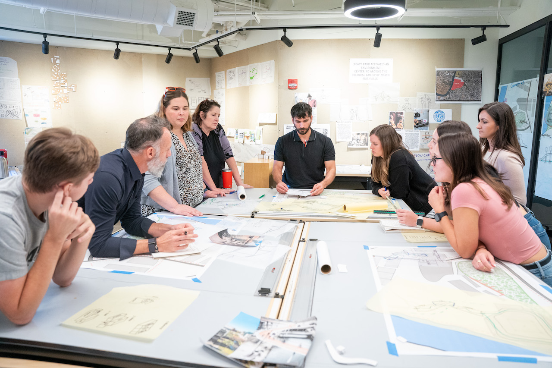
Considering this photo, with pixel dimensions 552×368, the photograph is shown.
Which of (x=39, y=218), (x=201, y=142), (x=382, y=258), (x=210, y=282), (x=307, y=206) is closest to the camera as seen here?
(x=39, y=218)

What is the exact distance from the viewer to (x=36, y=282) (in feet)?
3.34

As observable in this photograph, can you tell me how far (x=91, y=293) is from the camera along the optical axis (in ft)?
3.96

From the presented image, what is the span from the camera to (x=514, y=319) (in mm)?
1053

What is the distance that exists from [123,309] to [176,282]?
23 centimetres

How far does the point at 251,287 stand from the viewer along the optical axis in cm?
127

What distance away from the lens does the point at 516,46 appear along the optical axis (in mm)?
4250

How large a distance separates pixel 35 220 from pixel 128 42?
14.2ft

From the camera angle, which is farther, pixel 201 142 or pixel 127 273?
pixel 201 142

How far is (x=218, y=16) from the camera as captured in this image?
4.48 metres

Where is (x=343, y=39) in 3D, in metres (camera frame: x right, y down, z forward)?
(0.94, -2.02, 4.81)

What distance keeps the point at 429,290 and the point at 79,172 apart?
4.06 ft

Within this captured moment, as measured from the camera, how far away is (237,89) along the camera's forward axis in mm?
5523

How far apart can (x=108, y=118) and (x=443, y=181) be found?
512cm

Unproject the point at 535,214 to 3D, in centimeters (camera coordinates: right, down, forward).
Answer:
(299, 35, 397)

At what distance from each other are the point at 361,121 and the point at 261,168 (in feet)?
5.65

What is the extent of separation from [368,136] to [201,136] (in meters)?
2.71

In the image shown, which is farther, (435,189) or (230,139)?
(230,139)

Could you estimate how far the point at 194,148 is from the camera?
2615 millimetres

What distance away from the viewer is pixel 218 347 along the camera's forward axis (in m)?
0.91

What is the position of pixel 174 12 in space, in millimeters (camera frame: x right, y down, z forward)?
(-1061, -1786, 3582)

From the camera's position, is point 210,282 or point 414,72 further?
point 414,72

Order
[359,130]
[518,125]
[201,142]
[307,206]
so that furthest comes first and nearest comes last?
[359,130], [518,125], [201,142], [307,206]
